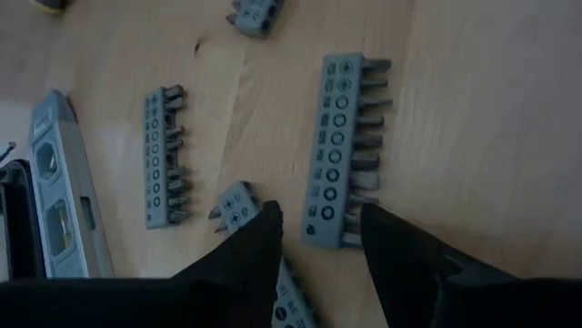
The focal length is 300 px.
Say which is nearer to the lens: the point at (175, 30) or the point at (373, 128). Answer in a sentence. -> That would be the point at (373, 128).
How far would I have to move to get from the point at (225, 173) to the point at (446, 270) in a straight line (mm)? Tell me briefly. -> Straight line: 122mm.
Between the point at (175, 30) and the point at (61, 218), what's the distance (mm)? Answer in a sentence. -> I'd say 148mm.
